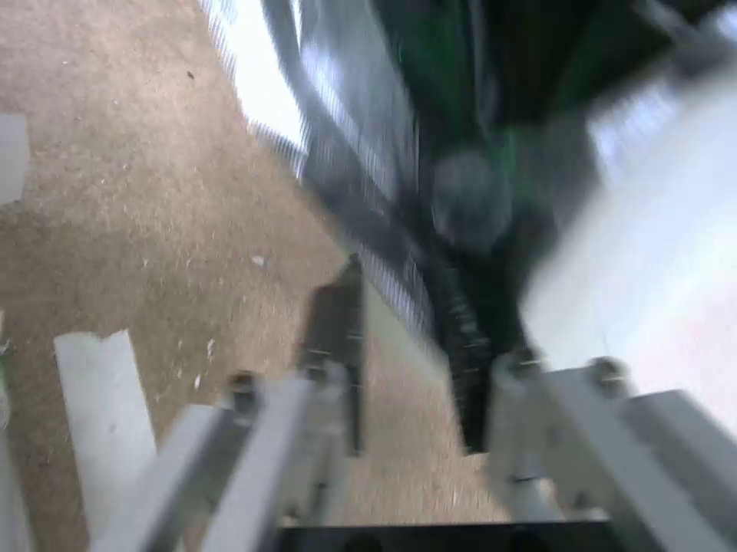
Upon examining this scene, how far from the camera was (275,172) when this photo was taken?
0.503 metres

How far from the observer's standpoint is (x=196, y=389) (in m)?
0.354

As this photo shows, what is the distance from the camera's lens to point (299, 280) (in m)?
0.447

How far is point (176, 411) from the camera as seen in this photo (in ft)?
1.120

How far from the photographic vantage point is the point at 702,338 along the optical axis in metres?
0.377

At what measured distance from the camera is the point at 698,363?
383 millimetres
